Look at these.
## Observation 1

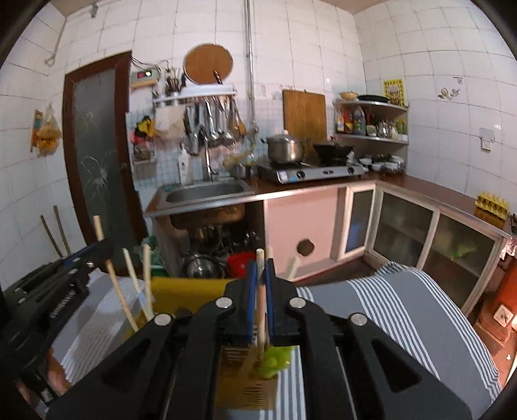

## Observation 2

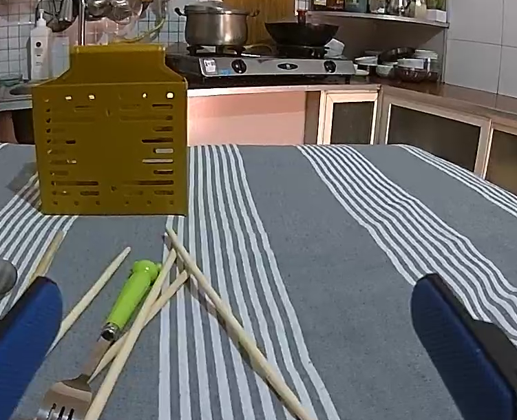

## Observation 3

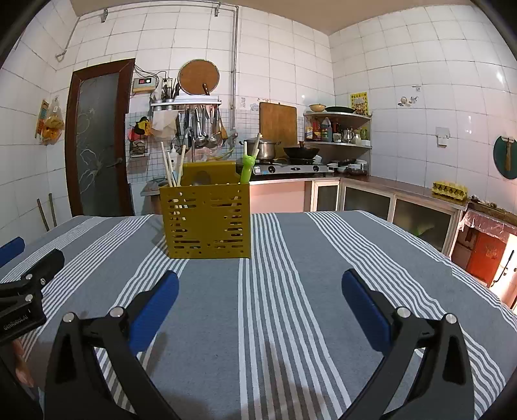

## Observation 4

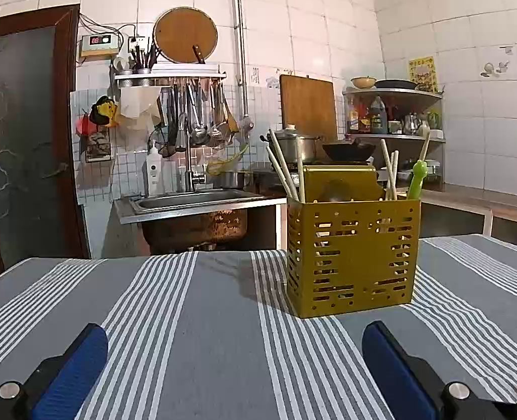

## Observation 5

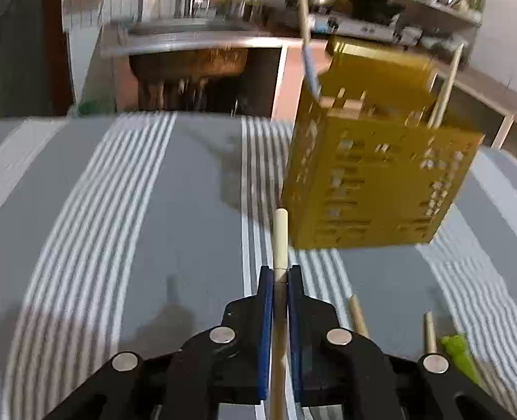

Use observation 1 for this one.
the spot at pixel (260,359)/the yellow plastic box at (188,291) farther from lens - The yellow plastic box at (188,291)
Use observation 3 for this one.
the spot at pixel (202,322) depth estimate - 7.7 in
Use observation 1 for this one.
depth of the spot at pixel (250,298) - 3.3 in
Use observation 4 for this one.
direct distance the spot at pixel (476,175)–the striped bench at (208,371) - 86.4 in
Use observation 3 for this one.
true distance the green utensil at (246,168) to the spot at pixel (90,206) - 70.0 in
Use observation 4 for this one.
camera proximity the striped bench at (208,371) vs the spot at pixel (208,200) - The striped bench at (208,371)
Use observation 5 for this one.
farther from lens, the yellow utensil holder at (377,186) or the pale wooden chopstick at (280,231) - The yellow utensil holder
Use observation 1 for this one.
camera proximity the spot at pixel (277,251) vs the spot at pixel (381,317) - The spot at pixel (381,317)
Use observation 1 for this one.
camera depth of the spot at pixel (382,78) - 55.5 in
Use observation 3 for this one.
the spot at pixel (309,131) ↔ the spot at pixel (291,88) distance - 20.8 in
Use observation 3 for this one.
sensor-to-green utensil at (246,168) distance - 12.2 in
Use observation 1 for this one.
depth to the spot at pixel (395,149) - 60.8 in
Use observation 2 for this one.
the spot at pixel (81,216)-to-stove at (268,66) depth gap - 42.5 in
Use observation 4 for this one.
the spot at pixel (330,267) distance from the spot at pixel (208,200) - 41.3 in
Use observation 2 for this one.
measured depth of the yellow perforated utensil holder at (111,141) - 15.0 in
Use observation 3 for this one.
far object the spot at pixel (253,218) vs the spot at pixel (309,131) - The spot at pixel (309,131)
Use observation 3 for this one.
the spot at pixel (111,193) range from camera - 53.9 in
